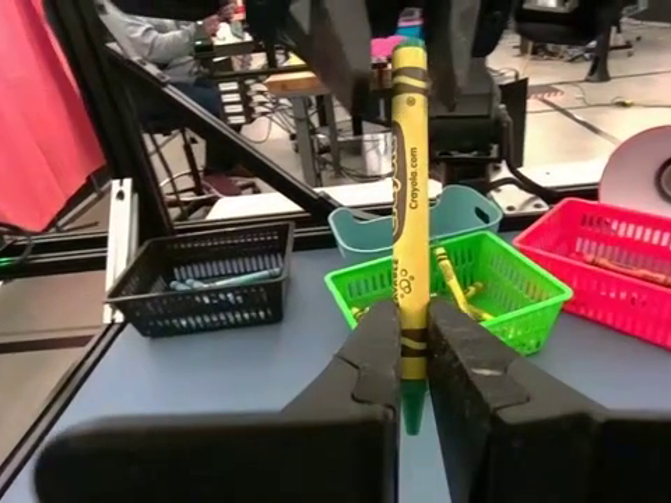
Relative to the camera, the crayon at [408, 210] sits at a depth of 10 centimeters.
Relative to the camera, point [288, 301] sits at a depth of 45 centimeters.
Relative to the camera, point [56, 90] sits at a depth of 312 centimeters.
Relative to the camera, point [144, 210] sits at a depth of 51 centimeters.
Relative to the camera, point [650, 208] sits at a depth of 44 centimeters.
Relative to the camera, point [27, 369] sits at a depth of 166 centimeters.
